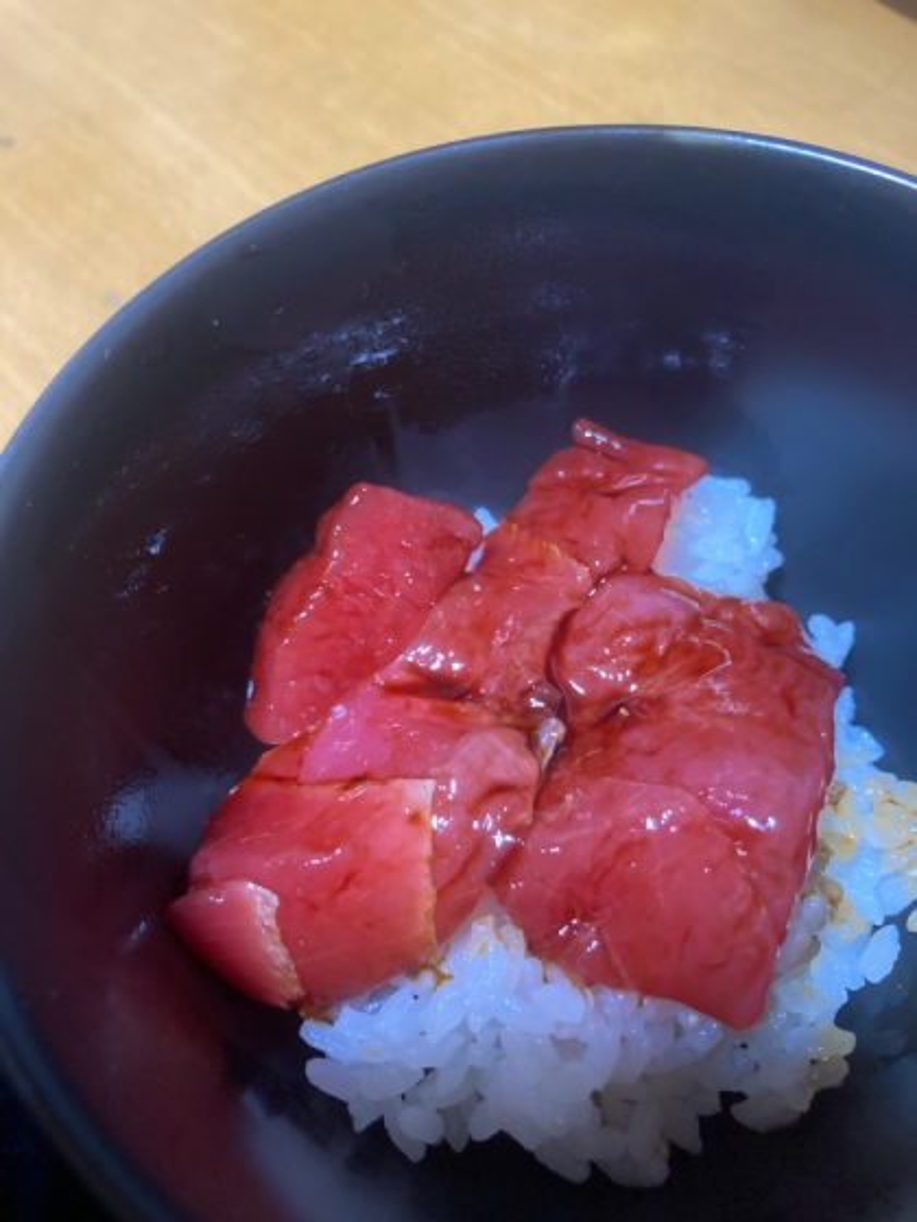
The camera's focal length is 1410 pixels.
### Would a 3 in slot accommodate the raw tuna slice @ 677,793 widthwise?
yes

